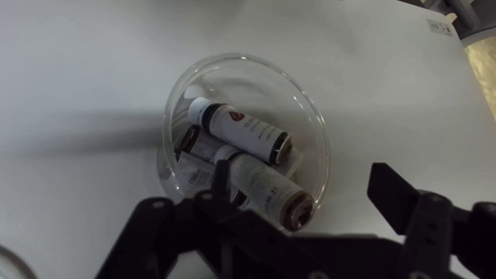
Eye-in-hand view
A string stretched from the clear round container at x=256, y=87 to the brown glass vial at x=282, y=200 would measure 151 millimetres.
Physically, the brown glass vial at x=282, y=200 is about 76 millimetres in length.
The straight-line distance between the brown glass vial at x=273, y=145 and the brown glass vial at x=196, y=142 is 57 millimetres.
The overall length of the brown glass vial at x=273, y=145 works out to 79 millimetres.
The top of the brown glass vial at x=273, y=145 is 70 millimetres above the tabletop.
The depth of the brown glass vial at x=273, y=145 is 188 millimetres.
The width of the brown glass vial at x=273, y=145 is 22 millimetres.
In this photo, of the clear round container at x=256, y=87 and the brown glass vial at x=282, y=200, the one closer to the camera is the brown glass vial.
